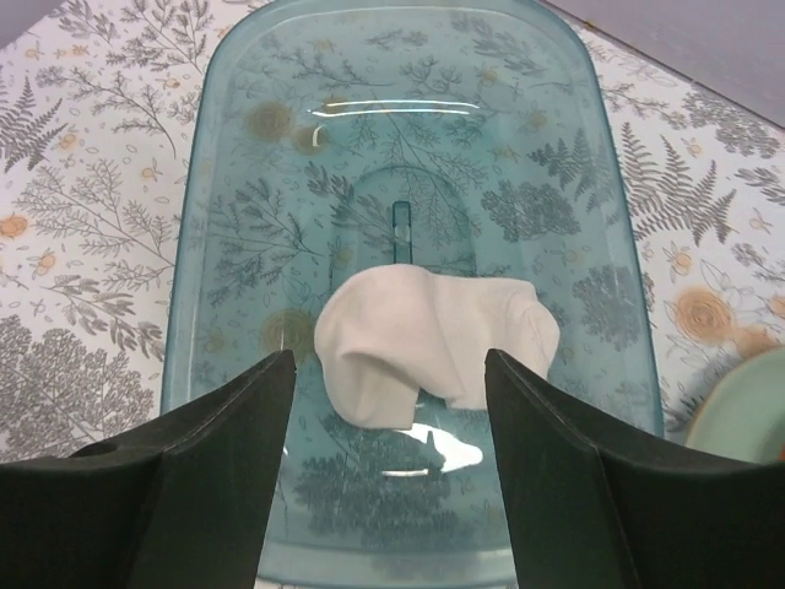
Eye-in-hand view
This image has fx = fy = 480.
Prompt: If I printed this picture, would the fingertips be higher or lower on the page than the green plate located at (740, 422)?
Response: higher

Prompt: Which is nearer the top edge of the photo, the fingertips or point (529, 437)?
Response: the fingertips

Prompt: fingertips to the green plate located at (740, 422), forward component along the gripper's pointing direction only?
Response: 0.051 m

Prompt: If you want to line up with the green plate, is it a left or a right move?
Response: right

